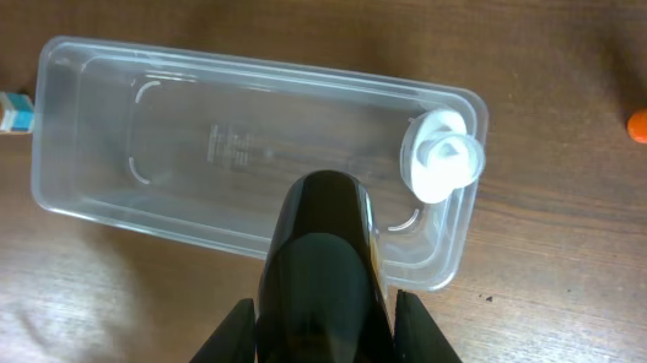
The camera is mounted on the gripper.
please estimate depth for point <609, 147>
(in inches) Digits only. 13.1
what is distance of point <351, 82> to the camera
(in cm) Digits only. 26.2
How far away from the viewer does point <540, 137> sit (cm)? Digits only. 33.9
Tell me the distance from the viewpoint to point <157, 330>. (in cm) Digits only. 40.8
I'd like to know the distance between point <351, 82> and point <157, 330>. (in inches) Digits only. 12.8
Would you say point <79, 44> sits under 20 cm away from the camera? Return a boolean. false
